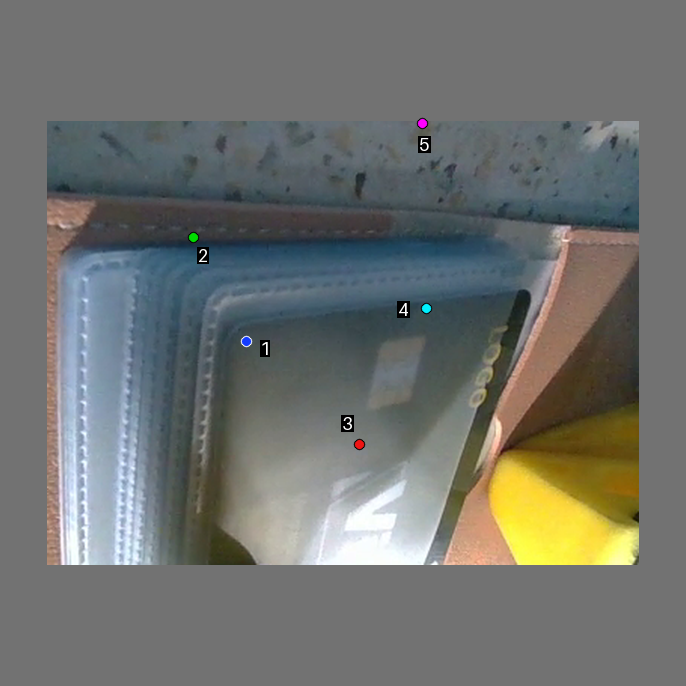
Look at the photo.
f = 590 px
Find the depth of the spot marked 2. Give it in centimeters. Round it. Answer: approx. 7 centimeters
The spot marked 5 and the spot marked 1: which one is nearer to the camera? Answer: the spot marked 1
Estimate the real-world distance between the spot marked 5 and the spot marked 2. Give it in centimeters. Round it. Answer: approx. 4 centimeters
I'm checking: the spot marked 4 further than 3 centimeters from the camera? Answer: yes
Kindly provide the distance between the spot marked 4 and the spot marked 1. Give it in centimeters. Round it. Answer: approx. 3 centimeters
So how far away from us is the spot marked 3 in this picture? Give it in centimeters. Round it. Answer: approx. 9 centimeters
